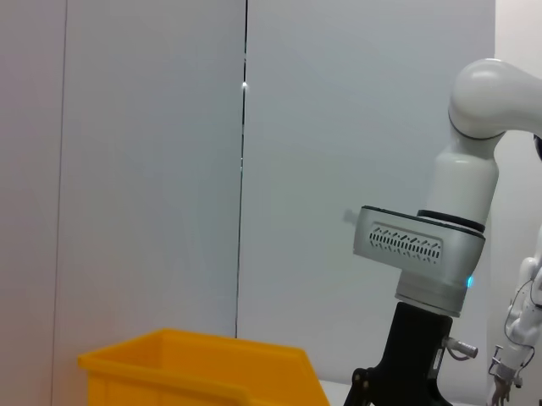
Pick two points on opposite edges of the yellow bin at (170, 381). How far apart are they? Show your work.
True size ≈ 22.8 cm
Opposite edges: (82, 367), (312, 367)
Size in the image = 312 - 82 = 230 px
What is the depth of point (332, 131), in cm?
84.4
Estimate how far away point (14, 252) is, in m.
0.486
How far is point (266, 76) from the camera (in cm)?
88.6
